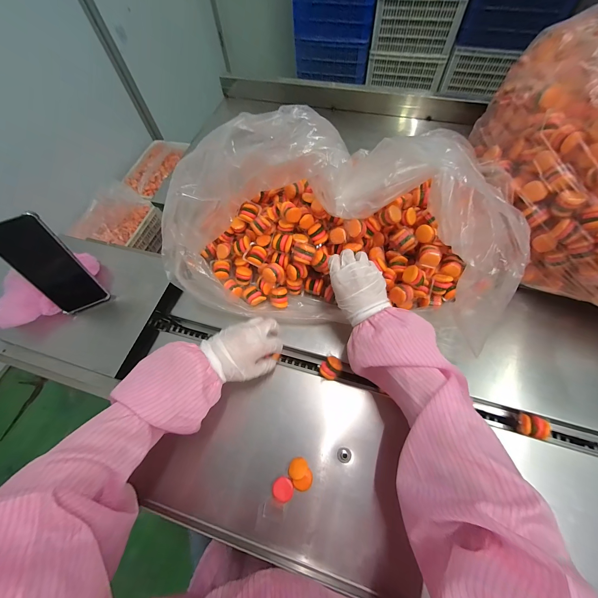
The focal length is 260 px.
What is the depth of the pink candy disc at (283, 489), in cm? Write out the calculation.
Edges: (283, 475), (283, 503)
True span ~ 3.8 cm
Apparent span = 503 - 475 = 28 px
Depth = focal length * true span / apparent span = 260 * 3.8 / 28 = 35.3 cm
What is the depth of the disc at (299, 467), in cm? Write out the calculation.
Edges: (297, 457), (297, 479)
True span ~ 3.2 cm
Apparent span = 479 - 457 = 22 px
Depth = focal length * true span / apparent span = 260 * 3.2 / 22 = 37.8 cm
